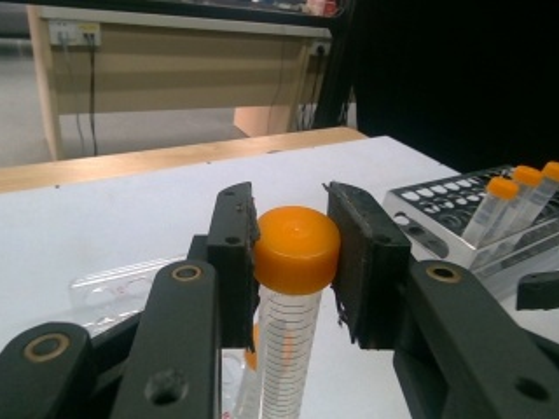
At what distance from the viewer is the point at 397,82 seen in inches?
57.35

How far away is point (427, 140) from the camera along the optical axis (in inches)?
54.53

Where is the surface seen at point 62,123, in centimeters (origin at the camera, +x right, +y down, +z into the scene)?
(-91.6, -36.5, 152.6)

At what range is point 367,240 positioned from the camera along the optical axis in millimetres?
81

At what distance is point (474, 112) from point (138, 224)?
1155 mm

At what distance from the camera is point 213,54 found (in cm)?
161.4

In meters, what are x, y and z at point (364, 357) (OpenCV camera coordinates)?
(0.067, 0.117, 0.306)

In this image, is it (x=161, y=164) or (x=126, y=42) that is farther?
(x=126, y=42)

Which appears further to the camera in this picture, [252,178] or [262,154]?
[262,154]

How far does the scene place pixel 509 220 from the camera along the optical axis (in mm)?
365

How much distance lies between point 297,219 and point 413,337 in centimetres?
4.2

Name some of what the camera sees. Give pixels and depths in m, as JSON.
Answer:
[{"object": "orange-capped tube", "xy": [297, 250], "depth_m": 0.094}]

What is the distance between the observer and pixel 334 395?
0.894 ft

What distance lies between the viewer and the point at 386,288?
8.1 centimetres

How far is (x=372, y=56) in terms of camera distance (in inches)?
60.67

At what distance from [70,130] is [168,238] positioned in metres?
1.448

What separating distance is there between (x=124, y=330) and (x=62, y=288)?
0.283 m

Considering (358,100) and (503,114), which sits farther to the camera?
(358,100)
